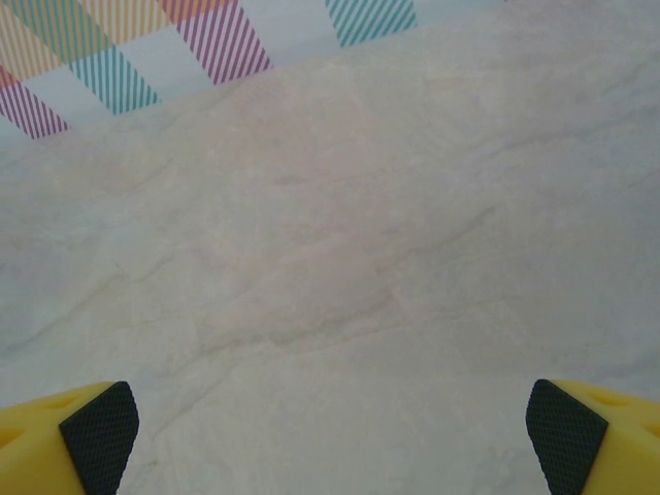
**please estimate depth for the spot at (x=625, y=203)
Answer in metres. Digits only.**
0.255

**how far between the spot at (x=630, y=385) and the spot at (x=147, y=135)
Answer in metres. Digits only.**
0.532

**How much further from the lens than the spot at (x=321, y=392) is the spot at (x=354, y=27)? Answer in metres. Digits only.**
0.178

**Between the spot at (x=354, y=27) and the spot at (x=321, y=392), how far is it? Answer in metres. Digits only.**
0.382

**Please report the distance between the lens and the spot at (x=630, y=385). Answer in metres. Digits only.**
0.207

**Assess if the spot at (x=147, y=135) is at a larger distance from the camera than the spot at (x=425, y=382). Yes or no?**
Yes

